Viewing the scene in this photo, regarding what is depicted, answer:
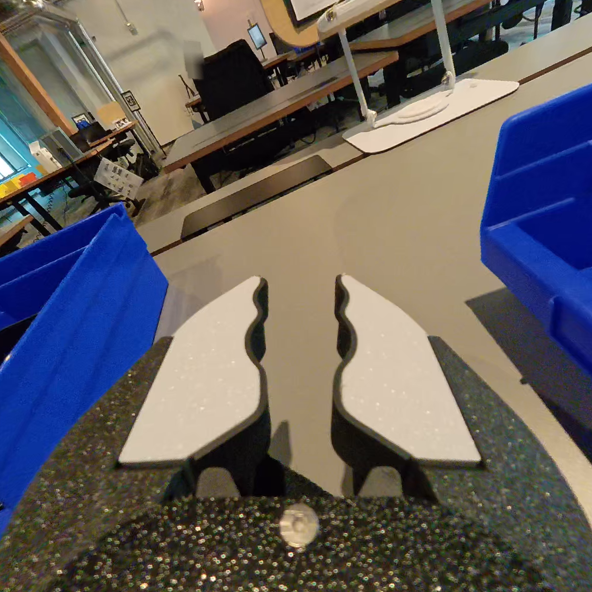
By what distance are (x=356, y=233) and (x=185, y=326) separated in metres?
0.26

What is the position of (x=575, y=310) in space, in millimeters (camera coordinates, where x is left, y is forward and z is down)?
(-107, 120, 6)

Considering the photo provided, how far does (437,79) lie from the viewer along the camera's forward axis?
2.00 m

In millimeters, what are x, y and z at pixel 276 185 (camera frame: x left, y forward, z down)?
(30, 519, -175)

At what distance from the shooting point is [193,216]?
1.858 ft

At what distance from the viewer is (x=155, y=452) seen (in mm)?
63

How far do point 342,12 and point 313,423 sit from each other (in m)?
0.52

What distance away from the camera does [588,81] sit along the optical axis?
380 millimetres

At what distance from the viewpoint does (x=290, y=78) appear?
13.342 ft

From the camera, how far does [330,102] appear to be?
63.87 inches

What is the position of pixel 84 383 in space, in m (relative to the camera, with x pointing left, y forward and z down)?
(0.137, 0.209, 0.057)

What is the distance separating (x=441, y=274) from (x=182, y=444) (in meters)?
0.22

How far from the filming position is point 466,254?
243 mm

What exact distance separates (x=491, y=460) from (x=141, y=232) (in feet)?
2.14

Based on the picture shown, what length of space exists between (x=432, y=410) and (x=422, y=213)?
27.4 centimetres

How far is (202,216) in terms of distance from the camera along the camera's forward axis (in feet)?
1.79

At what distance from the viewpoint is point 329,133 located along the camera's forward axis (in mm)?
3297

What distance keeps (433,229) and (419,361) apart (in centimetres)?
22.8
